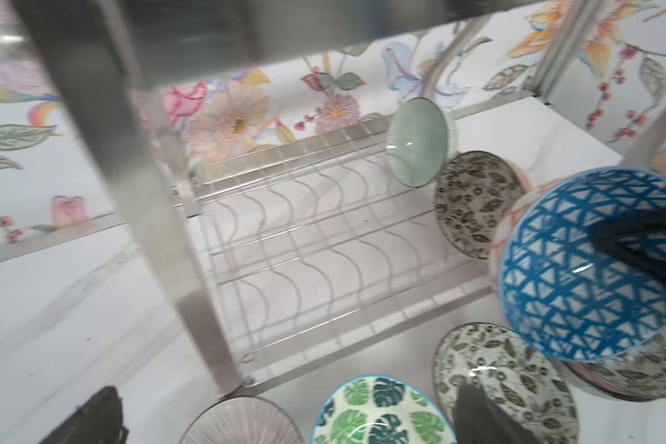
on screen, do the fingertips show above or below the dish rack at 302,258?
Below.

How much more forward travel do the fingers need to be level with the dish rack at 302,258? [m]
0.317 m.

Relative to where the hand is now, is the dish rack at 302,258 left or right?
Right.

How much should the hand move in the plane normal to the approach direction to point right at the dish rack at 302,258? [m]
0.022 m to the right; 0.164 m down.

